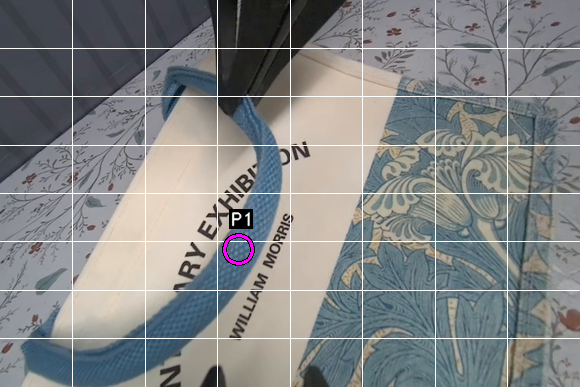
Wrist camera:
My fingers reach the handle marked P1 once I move 1.0 cm left, 0.2 cm up and 5.8 cm forward.
